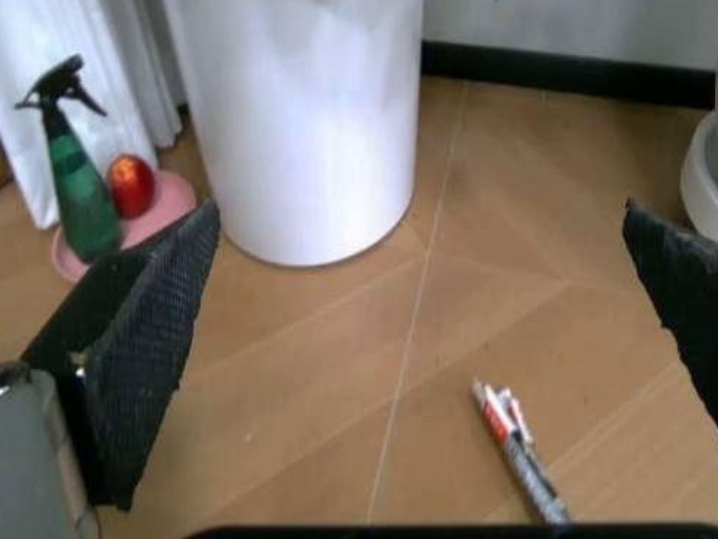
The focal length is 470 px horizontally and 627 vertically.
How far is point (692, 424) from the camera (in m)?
0.532
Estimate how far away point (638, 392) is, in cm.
56.1
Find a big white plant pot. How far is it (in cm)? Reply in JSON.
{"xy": [298, 53], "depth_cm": 54.4}
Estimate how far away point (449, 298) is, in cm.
66.3
